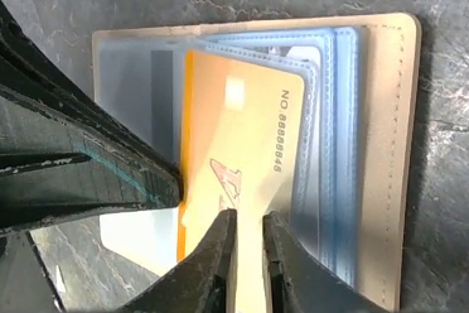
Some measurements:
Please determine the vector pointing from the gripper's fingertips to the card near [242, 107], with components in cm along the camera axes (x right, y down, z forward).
[-0.2, -3.5, 0.9]
